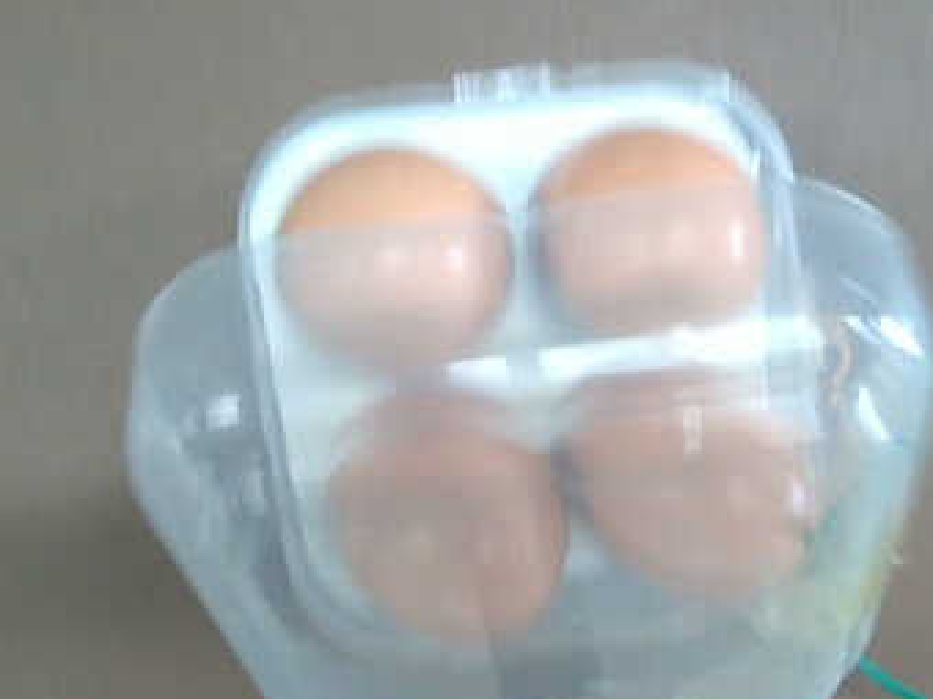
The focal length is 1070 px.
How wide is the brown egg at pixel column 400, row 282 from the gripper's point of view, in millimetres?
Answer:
41 mm
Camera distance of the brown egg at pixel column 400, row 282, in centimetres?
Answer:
18.3 cm
